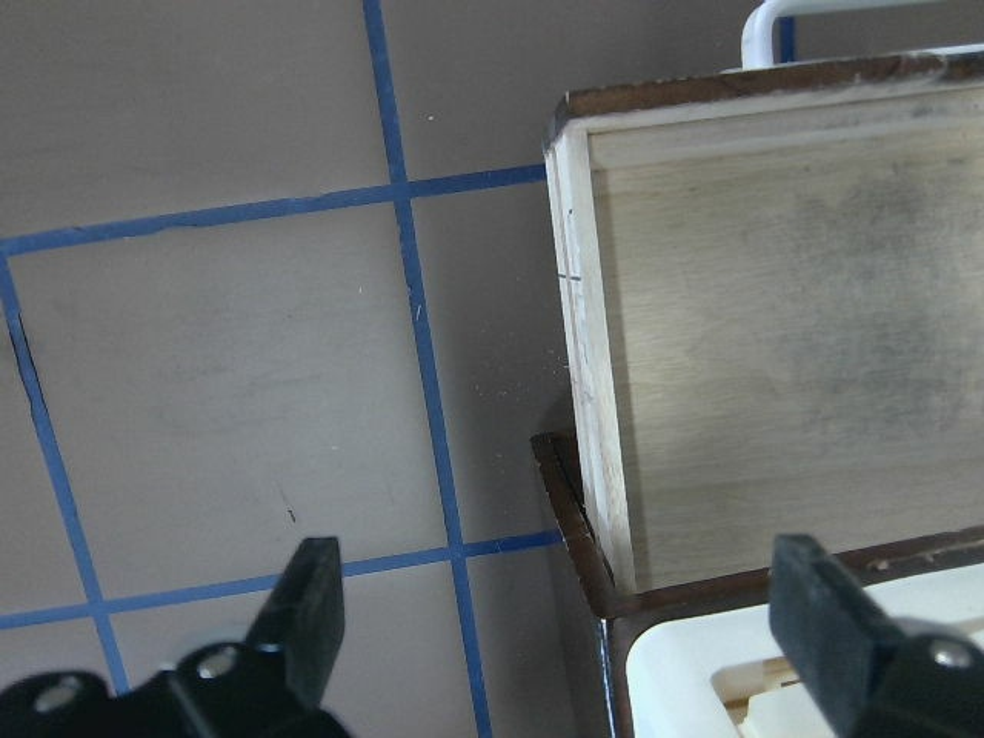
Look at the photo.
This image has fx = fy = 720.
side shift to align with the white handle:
Right by 8.5 centimeters.
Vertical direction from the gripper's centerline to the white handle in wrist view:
Up.
